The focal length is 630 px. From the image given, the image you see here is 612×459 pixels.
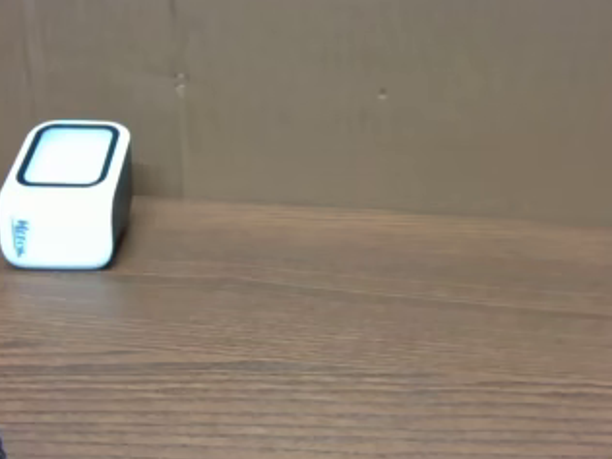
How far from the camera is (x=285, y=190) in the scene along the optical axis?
2.116 ft

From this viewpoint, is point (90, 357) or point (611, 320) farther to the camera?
point (611, 320)

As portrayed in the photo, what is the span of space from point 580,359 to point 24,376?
363mm

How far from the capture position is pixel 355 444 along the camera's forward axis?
0.35 meters

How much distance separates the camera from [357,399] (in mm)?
380

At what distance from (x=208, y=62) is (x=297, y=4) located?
0.10 metres

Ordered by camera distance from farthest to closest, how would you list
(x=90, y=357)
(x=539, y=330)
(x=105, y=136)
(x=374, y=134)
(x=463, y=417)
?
1. (x=374, y=134)
2. (x=105, y=136)
3. (x=539, y=330)
4. (x=90, y=357)
5. (x=463, y=417)

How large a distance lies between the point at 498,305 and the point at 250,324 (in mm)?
191

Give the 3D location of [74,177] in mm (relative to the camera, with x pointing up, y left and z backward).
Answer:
(42, 186, -507)

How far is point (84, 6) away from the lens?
583 millimetres

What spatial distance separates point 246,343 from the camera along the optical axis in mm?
427

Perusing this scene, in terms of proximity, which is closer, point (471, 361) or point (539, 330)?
point (471, 361)

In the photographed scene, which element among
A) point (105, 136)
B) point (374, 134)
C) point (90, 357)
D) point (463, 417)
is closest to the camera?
point (463, 417)

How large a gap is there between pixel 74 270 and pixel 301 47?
0.28 m

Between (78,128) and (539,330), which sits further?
(78,128)

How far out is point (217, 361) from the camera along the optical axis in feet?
1.34

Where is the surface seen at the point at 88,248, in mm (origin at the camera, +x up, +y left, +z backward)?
(-15, 173, -499)

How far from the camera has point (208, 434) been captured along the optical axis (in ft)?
1.15

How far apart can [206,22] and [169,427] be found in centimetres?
37.8

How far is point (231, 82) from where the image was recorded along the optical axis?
1.975ft

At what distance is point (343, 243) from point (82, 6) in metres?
0.33

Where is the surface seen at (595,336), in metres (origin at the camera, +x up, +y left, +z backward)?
(-0.077, -0.208, -0.449)

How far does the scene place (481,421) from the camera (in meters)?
0.37
